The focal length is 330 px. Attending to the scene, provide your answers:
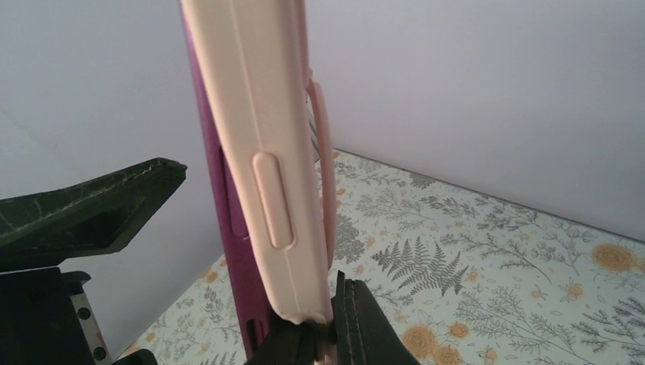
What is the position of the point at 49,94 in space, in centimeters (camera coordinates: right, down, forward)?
(-45.7, -15.1, 53.9)

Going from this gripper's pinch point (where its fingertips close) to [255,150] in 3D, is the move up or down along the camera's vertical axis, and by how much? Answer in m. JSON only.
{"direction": "up", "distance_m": 0.039}

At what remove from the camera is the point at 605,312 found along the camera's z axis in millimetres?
369

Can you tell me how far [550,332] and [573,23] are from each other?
0.33 metres

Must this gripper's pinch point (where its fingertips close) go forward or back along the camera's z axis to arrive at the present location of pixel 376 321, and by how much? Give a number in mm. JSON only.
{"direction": "back", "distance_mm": 27}

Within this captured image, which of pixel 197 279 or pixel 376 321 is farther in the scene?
pixel 197 279

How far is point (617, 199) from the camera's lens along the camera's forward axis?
15.31 inches

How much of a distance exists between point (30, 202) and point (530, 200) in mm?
564

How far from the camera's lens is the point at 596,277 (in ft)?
1.30

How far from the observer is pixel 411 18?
408 millimetres

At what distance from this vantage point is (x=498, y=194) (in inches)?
21.04

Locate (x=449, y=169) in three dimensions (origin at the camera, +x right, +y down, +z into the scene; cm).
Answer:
(22.3, -2.8, 58.0)

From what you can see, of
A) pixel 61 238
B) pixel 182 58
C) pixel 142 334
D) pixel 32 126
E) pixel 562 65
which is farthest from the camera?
pixel 142 334

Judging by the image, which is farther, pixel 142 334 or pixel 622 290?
pixel 142 334

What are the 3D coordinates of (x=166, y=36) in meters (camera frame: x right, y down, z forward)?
(-0.299, -0.282, 0.615)

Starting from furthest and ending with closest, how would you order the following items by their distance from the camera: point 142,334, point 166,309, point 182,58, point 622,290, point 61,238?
point 166,309 > point 142,334 > point 182,58 > point 622,290 > point 61,238

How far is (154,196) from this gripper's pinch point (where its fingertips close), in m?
0.08

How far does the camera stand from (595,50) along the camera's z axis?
297 mm

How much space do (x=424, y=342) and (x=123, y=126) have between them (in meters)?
0.63

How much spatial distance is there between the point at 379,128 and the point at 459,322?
0.37m

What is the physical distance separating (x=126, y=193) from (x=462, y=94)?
1.416 ft

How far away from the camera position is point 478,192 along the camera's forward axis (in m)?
0.56

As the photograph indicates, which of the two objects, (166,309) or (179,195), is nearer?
(179,195)

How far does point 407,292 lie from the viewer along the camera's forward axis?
0.49 meters

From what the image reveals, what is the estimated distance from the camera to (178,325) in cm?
65.9

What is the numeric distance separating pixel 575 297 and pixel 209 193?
68.6cm

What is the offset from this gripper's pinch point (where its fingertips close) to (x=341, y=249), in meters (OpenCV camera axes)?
(0.032, 0.084, 0.514)
